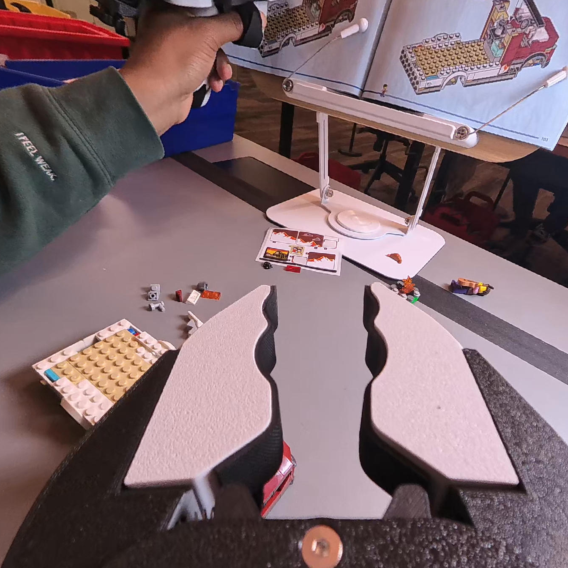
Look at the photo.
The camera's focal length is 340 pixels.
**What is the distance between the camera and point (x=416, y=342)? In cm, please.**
Roughly 9.1 cm

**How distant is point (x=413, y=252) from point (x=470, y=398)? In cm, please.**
Roughly 39.3 cm

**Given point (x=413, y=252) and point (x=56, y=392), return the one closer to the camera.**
Point (x=56, y=392)

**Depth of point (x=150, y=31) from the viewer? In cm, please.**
Roughly 31.6 cm

